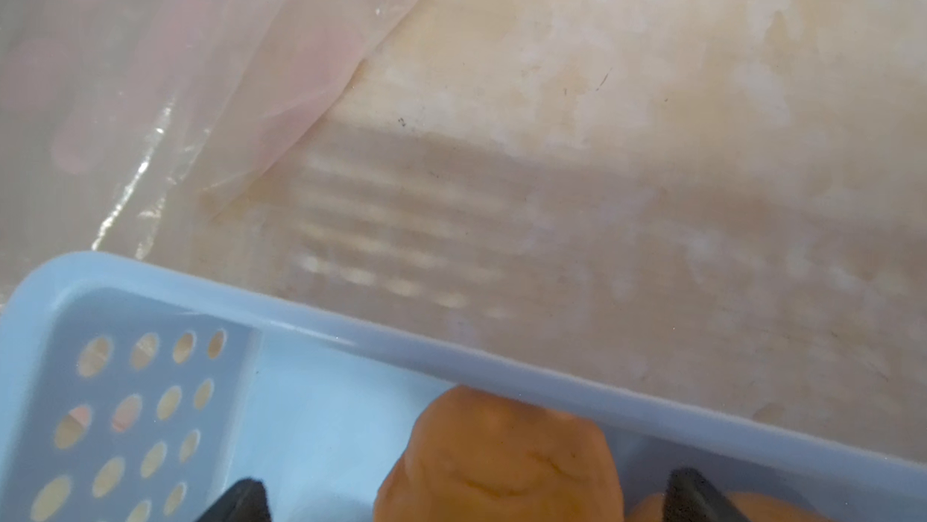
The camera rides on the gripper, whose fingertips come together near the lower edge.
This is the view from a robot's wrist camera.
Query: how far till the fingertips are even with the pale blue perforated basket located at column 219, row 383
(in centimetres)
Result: 5.9
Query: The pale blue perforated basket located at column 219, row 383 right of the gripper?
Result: no
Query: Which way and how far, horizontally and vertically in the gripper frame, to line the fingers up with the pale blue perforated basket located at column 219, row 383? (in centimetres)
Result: left by 8.1 / down by 2.8
